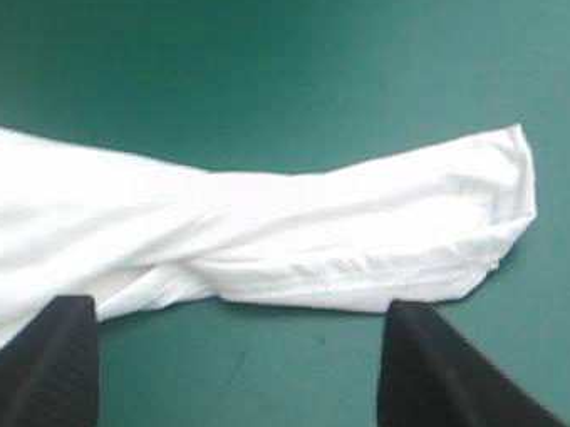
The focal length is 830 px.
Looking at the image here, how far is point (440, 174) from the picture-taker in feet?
1.321

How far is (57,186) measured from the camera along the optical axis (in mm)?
418

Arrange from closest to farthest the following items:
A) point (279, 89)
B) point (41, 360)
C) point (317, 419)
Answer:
point (41, 360) < point (317, 419) < point (279, 89)

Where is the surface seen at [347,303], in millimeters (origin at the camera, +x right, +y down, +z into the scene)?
(28, 40, 381)

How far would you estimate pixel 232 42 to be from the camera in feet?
1.506

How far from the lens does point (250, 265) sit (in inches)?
15.37

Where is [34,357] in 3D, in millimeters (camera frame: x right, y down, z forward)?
(-29, 17, 98)

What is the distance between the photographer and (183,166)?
0.425 metres

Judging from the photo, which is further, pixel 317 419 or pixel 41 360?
pixel 317 419

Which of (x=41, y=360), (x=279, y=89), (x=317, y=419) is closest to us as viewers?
(x=41, y=360)

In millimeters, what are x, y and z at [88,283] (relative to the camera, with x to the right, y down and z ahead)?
(-93, 33, 390)

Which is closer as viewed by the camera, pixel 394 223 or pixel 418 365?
pixel 418 365

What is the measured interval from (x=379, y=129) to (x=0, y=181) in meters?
0.198

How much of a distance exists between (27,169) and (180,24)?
0.401 feet

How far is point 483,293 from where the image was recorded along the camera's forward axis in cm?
38.2

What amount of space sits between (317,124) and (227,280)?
9.7cm

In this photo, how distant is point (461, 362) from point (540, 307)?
292 millimetres

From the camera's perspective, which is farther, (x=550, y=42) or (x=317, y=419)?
(x=550, y=42)

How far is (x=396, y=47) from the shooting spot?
0.449 metres

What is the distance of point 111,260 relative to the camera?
1.285 feet

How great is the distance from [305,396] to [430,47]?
0.650 feet

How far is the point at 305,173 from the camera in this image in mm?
417

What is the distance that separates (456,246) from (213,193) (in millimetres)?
119
